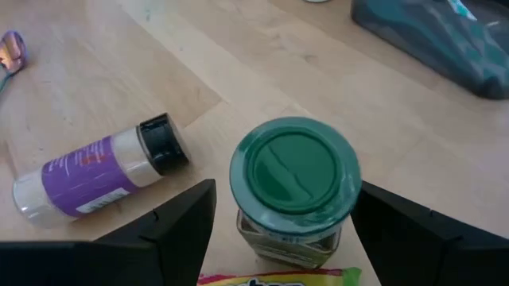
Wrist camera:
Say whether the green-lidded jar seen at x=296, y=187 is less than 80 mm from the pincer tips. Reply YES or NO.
YES

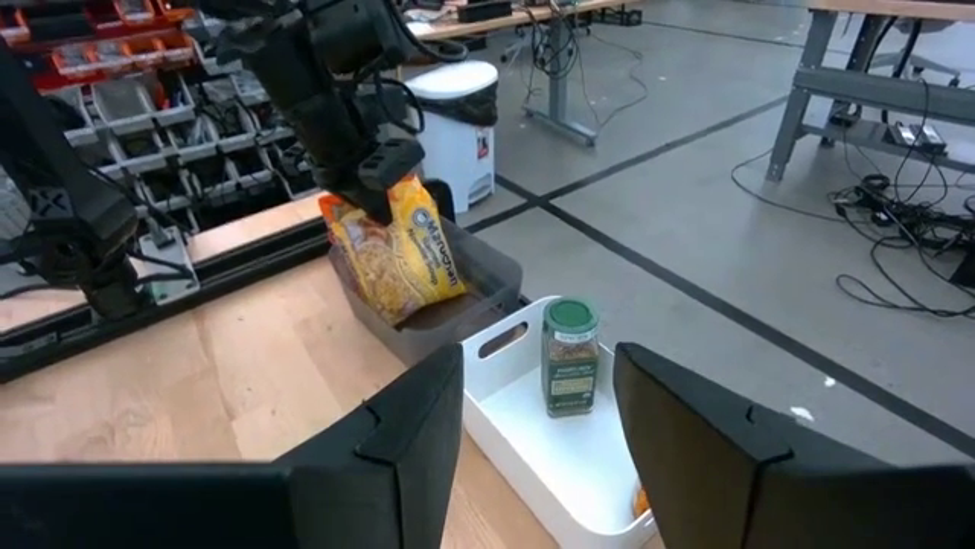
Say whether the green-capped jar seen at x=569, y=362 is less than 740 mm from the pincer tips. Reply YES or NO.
YES

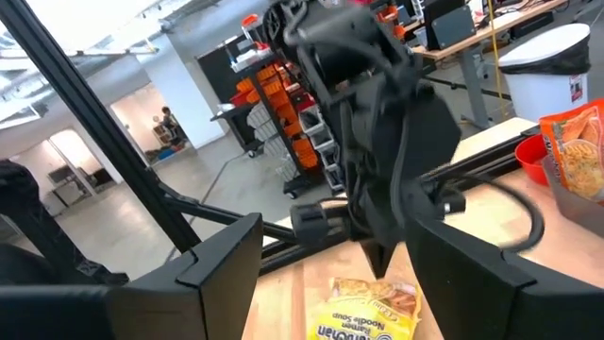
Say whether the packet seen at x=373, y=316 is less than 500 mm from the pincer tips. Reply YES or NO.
YES

